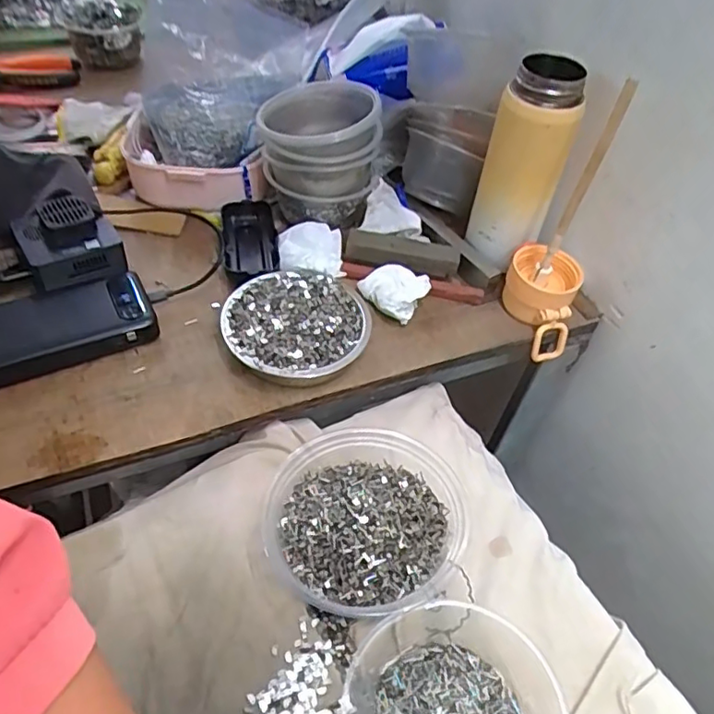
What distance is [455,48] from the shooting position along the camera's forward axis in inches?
21.73

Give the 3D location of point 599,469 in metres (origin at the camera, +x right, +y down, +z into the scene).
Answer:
(0.263, 0.122, 0.641)

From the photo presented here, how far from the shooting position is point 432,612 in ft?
1.314

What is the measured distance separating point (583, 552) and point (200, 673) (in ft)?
1.589

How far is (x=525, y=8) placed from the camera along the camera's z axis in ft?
1.673

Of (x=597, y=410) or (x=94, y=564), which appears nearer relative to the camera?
(x=94, y=564)

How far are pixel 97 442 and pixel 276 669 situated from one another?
203 mm

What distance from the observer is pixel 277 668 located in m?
0.365

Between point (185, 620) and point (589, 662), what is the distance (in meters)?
0.268

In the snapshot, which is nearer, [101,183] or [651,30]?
[651,30]

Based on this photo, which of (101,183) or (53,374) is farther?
(101,183)

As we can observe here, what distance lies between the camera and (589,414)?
25.03 inches

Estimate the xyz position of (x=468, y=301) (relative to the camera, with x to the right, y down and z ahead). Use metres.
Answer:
(0.106, -0.053, 0.563)

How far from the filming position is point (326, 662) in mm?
370

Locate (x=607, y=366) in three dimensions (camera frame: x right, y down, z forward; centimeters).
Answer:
(25.1, 1.0, 59.2)

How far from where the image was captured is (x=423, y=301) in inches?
21.72

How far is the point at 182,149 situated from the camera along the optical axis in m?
0.571

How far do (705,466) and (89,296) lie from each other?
21.70 inches

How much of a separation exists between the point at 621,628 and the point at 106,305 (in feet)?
1.525

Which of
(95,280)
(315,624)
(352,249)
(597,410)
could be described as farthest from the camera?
(597,410)

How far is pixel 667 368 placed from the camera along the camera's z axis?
526 millimetres

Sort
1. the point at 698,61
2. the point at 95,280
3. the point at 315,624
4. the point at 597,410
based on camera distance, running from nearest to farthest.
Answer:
the point at 315,624 < the point at 698,61 < the point at 95,280 < the point at 597,410

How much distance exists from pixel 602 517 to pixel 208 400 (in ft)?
1.491
